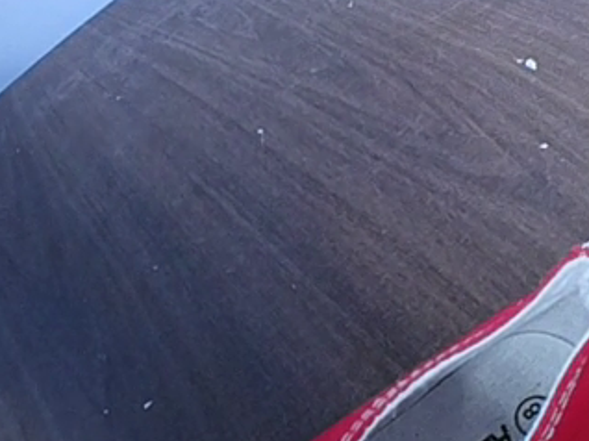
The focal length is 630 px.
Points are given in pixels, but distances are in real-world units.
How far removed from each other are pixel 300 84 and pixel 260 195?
7.8cm

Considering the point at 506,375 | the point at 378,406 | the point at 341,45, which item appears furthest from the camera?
the point at 341,45

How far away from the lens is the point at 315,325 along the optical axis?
0.799ft

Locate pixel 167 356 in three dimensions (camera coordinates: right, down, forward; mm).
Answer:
(-54, 58, 259)

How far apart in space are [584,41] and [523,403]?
0.644 feet

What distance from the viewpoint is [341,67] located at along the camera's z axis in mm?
336

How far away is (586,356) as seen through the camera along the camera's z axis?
13.3cm

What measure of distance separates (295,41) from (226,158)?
9.4 cm

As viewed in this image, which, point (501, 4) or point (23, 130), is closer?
point (501, 4)

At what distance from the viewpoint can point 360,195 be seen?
0.28m

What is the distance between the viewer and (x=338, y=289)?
0.25 m

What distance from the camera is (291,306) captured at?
253mm

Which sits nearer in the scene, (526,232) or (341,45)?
(526,232)

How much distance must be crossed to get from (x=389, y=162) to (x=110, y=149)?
0.590 feet

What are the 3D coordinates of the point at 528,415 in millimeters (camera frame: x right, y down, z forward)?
(71, 56, 173)

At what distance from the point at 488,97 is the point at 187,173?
157 millimetres

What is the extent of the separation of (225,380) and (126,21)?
0.34 metres

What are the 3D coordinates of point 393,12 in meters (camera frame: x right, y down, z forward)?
(0.059, -0.121, 0.352)

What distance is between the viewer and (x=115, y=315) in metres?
0.28

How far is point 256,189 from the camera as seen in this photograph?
0.989ft

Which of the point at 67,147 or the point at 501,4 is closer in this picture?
the point at 501,4

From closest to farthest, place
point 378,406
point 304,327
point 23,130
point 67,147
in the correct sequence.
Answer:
point 378,406, point 304,327, point 67,147, point 23,130

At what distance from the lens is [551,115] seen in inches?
10.46
